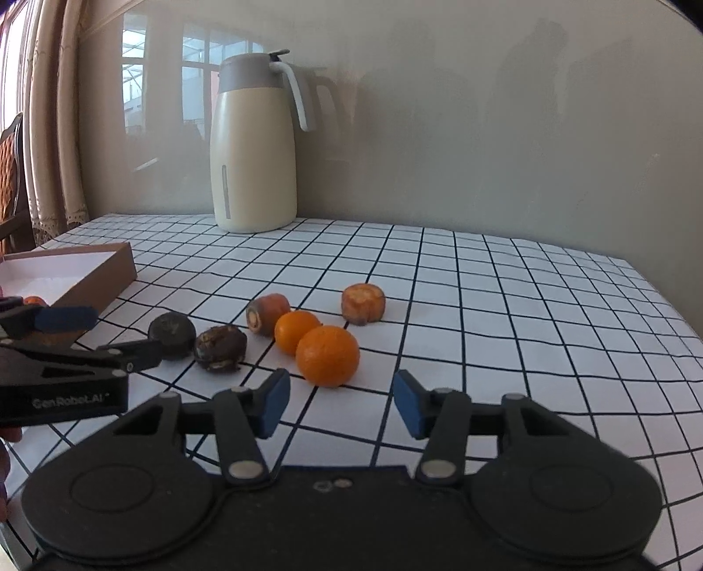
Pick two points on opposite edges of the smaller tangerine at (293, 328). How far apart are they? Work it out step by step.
Real size ≈ 3.2 cm
Opposite edges: (278, 347), (308, 311)
Size in pixels = sqrt((308 - 278)^2 + (347 - 311)^2) = 47 px
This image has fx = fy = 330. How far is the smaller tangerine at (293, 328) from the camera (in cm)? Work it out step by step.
Depth = focal length * real size / size in pixels = 330 * 3.2 / 47 = 22.5 cm
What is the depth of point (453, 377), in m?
0.209
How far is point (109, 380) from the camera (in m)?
0.112
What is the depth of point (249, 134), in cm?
39.7
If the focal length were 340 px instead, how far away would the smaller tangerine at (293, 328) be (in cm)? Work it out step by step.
Depth = focal length * real size / size in pixels = 340 * 3.2 / 47 = 23.1 cm
